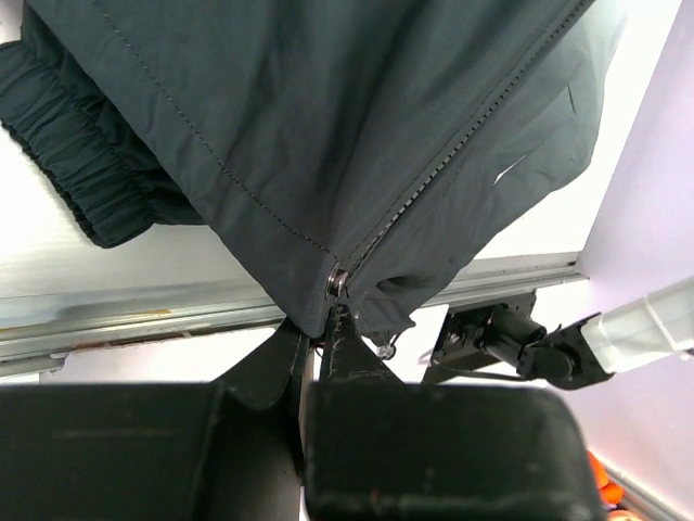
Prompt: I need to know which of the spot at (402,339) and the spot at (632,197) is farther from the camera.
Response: the spot at (632,197)

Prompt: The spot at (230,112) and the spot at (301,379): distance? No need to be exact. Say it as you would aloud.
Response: fifteen centimetres

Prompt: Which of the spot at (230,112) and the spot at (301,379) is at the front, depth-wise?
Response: the spot at (301,379)

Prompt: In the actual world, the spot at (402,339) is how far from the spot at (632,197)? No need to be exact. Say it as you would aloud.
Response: forty-eight centimetres

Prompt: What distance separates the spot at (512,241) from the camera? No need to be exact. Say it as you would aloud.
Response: fifty-three centimetres

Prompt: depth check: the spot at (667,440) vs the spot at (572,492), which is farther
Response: the spot at (667,440)

